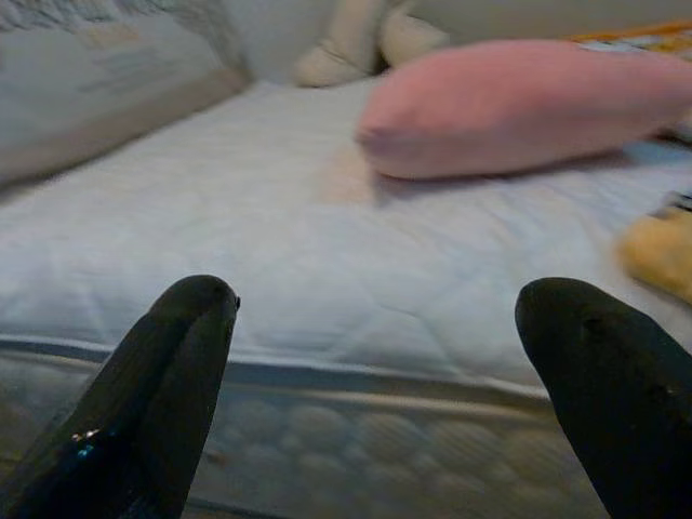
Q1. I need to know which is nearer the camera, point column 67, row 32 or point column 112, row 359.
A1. Point column 112, row 359.

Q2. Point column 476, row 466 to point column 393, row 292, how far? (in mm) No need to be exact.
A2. 176mm.

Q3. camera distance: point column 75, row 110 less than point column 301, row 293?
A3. No.

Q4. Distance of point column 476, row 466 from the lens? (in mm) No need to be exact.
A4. 406mm.

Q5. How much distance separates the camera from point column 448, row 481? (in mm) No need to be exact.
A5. 425mm.

